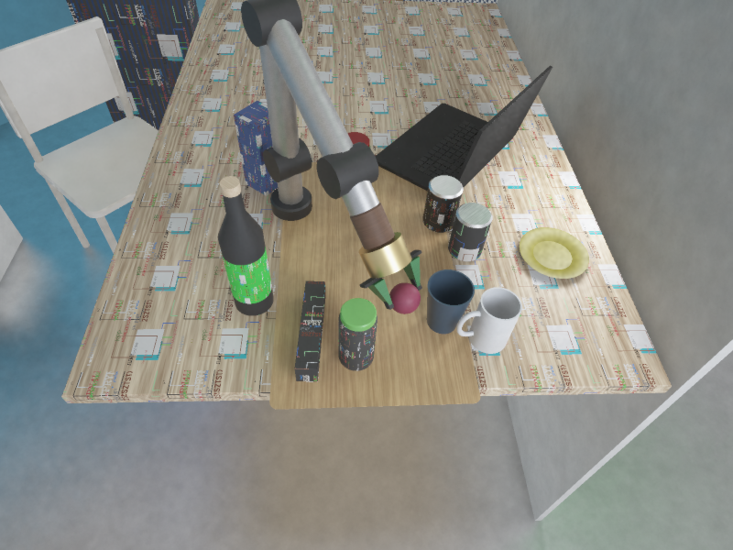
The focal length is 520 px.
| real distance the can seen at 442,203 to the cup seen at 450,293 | 0.21 m |
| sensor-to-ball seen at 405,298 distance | 0.90 m |
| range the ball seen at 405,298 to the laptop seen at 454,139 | 0.64 m |
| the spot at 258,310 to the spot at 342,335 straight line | 0.21 m |
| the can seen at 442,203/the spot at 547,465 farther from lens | the spot at 547,465 |
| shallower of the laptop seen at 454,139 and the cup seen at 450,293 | the cup |
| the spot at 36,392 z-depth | 1.80 m |
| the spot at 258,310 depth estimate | 0.99 m |
